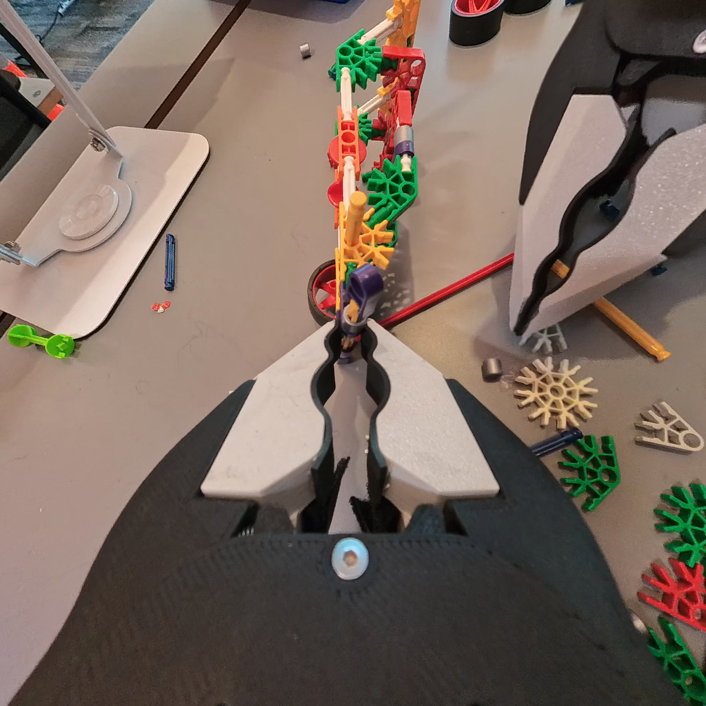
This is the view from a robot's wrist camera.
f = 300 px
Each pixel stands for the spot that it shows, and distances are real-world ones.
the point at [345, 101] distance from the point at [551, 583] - 0.189m
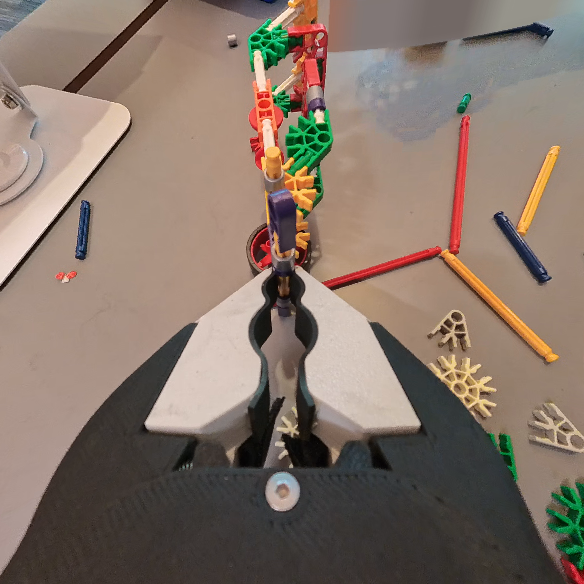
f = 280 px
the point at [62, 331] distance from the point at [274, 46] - 0.230m
